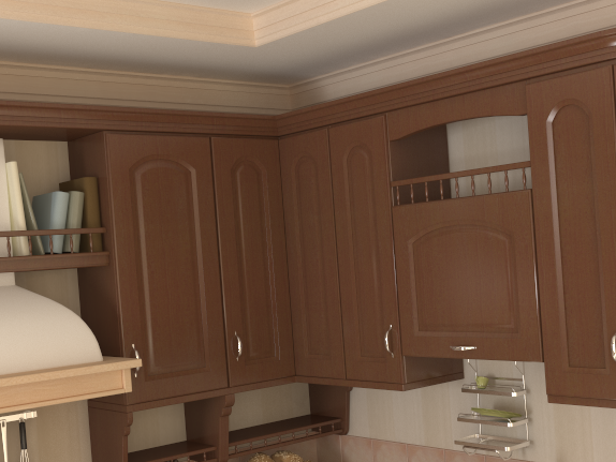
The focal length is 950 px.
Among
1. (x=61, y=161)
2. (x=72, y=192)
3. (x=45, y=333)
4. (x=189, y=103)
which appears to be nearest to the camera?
(x=45, y=333)

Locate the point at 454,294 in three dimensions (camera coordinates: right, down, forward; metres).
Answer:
(0.47, 0.20, 3.00)

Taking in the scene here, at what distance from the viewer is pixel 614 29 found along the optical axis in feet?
8.07

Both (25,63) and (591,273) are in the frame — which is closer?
(591,273)

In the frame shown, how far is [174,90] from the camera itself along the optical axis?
376 centimetres

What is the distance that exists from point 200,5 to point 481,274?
49.3 inches

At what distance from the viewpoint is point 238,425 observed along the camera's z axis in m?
3.85

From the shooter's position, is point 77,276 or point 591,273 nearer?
point 591,273

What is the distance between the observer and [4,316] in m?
3.01

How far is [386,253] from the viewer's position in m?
3.23

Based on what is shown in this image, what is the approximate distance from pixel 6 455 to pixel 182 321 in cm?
72

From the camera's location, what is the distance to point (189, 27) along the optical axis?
3152 mm

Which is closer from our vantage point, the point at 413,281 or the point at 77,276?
the point at 413,281

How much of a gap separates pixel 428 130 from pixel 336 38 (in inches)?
17.9

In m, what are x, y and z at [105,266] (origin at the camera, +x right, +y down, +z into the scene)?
(-0.68, 0.12, 3.31)

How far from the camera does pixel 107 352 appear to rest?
3.33 metres

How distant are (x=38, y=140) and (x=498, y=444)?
1.93 meters

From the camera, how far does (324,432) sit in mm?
3852

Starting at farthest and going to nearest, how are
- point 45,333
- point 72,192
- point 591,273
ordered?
point 72,192 > point 45,333 > point 591,273

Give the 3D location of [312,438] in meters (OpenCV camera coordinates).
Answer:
(0.02, 0.84, 3.80)

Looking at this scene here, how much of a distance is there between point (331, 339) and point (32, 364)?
1.05 meters

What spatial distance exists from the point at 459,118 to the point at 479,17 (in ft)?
1.17

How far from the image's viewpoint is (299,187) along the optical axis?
11.8 ft
